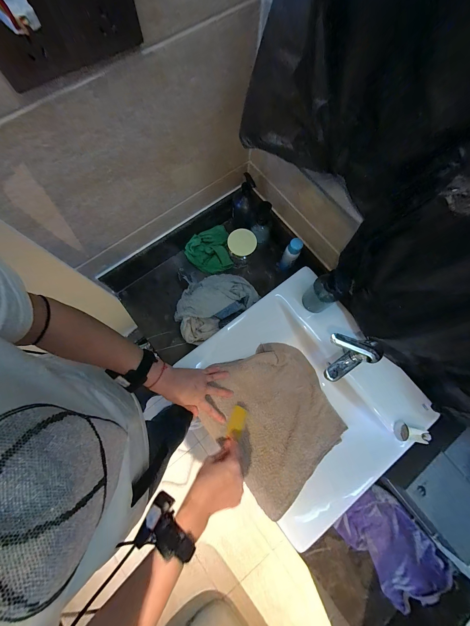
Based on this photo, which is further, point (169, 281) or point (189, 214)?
point (169, 281)

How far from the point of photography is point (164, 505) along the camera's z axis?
389 millimetres

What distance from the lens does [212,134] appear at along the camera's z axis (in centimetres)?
52.7

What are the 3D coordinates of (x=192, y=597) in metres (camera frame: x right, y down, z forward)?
(-0.200, 1.341, 1.142)

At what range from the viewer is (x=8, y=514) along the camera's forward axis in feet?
0.568

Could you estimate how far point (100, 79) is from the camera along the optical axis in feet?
1.092

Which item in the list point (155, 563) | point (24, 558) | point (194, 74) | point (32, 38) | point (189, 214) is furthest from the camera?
point (189, 214)

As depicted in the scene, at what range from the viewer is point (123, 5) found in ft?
0.960

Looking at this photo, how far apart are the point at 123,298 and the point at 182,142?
468 millimetres

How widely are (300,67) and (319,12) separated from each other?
4.7cm

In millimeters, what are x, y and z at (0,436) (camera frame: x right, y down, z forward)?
(-175, 92, 181)

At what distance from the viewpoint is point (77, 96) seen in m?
0.329

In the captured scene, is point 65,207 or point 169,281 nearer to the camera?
point 65,207

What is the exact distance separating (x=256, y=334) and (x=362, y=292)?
0.870ft

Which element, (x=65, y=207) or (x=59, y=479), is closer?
(x=59, y=479)

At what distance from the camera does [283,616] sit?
115.2 cm

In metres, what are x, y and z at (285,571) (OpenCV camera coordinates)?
(0.249, 1.273, 1.191)

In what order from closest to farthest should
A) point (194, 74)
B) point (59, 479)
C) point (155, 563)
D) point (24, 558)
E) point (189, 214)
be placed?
1. point (24, 558)
2. point (59, 479)
3. point (155, 563)
4. point (194, 74)
5. point (189, 214)

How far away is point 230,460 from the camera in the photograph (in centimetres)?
42.7

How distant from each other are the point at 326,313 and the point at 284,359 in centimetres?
16.3

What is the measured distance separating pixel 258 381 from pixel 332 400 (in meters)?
0.200

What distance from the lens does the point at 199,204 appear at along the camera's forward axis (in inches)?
27.15

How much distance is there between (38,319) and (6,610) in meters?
0.297
